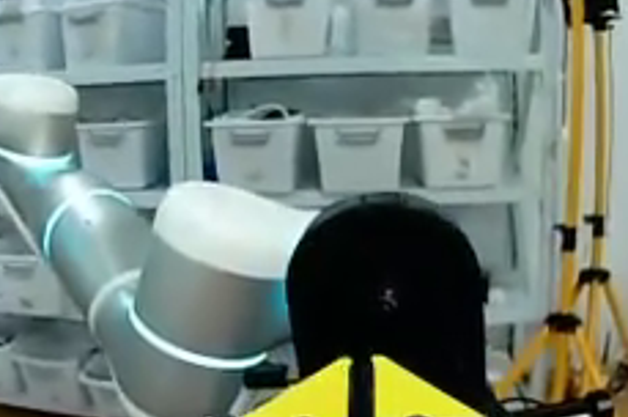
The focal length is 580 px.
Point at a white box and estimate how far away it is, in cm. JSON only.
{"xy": [357, 146], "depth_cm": 172.2}
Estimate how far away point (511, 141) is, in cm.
223.6
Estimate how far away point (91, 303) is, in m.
0.392
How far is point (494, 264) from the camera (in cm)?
231.0
